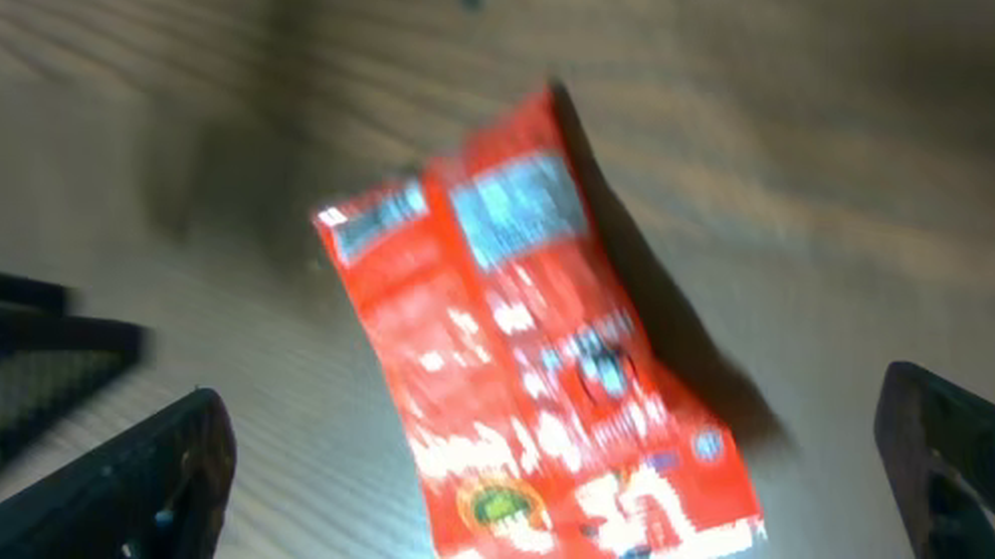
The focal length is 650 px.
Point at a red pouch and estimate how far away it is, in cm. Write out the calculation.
Location: (579, 465)
Edges: (411, 442), (641, 321)
Size in pixels = sqrt((641 - 411)^2 + (442 - 321)^2) = 260 px
Real size ≈ 9.2 cm
Depth = focal length * real size / size in pixels = 650 * 9.2 / 260 = 23.0 cm
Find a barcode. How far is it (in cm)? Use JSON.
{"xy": [403, 206], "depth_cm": 24.0}
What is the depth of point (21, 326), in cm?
20.1
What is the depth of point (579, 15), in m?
0.259
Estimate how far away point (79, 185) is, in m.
0.345
